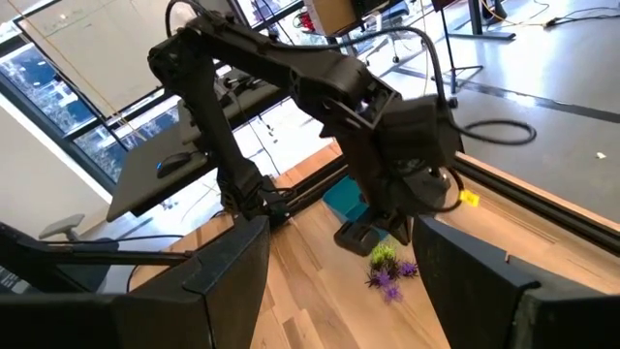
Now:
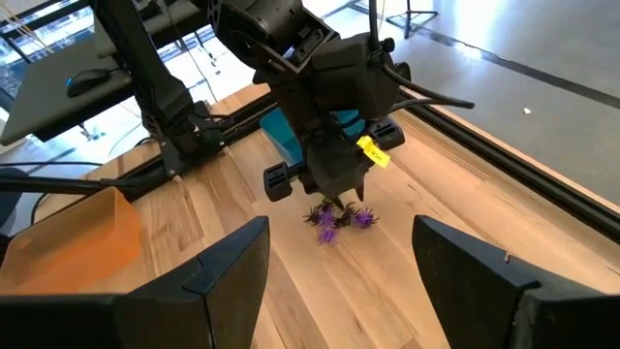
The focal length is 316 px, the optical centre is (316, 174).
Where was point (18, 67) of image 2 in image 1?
[114, 150]
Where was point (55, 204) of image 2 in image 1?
[146, 274]
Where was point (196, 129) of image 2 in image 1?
[264, 203]
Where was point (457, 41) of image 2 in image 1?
[508, 91]
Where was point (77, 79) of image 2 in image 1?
[165, 163]
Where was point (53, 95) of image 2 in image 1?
[146, 177]
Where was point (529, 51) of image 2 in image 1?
[592, 93]
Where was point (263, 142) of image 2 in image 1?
[325, 212]
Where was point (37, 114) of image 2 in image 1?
[133, 195]
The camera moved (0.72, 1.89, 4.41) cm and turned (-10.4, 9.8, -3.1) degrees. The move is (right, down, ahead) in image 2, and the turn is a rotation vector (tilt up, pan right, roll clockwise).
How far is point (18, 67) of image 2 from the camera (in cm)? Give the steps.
In image 1: (114, 150)
Lens distortion: small
Corrected for the turn = (114, 150) rotated by (10.4, -9.8, 3.1) degrees = (21, 68)
Parallax in x = 21 − 18 = 3 px, too small to triangulate
Depth ≈ 258.9 cm
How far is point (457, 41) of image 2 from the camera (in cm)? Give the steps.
In image 1: (508, 91)
Lens distortion: small
Corrected for the turn = (508, 91) rotated by (10.4, -9.8, 3.1) degrees = (455, 45)
Parallax in y = 45 − 41 = 4 px, too small to triangulate
Depth ≈ 222.7 cm
